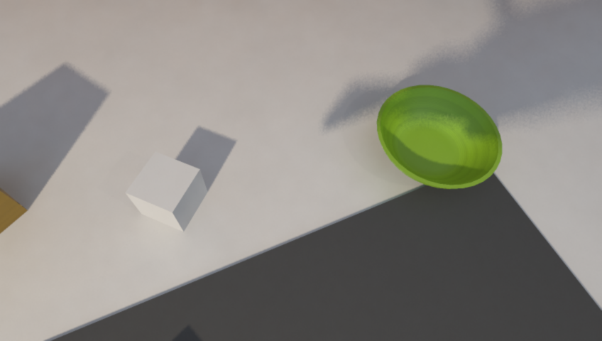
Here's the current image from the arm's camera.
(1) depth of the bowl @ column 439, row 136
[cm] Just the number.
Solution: 32.2
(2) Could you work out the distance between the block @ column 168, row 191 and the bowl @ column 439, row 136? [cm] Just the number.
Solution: 22.4
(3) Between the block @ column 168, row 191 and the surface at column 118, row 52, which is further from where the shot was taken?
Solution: surface at column 118, row 52
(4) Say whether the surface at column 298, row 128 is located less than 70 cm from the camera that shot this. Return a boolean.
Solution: true
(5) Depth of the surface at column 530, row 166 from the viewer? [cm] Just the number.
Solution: 32.1
